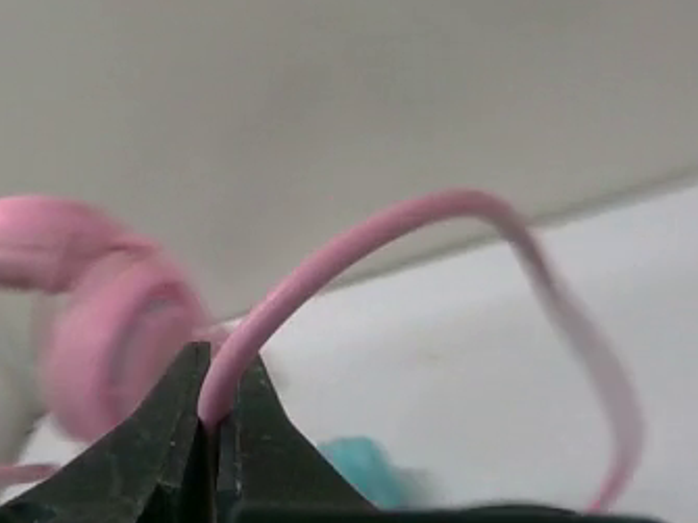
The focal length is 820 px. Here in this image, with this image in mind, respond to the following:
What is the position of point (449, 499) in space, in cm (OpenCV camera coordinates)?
(7.5, 18.2, 63.9)

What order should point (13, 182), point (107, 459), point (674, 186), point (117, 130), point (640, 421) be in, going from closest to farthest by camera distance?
point (107, 459), point (640, 421), point (674, 186), point (117, 130), point (13, 182)

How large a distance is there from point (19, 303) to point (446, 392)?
618 millimetres

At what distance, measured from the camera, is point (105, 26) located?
0.759 metres

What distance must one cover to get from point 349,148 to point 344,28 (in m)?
0.132

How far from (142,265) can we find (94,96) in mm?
446

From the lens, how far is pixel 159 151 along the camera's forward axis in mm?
853

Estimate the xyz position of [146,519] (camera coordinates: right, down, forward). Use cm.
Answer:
(-1.8, 2.3, 7.2)

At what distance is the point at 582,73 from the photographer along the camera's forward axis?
75.3 cm

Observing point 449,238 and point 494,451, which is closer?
point 494,451

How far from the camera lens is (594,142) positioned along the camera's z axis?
2.622ft

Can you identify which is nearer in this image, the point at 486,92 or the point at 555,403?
the point at 555,403

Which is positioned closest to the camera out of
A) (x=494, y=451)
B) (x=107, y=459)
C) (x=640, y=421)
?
(x=107, y=459)

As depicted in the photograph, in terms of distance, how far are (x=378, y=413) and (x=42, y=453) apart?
47.7 centimetres

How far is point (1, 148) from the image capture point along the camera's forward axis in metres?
0.871

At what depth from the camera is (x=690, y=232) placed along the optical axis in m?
0.719

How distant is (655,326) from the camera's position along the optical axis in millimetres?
665

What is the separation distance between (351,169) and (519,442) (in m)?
0.334

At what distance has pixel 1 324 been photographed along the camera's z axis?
1.080 metres

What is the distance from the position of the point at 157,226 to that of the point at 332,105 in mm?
267

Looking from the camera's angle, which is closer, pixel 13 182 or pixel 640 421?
pixel 640 421

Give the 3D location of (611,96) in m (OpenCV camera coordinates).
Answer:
(0.233, -0.148, 0.765)

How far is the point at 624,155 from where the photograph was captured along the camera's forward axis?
805mm
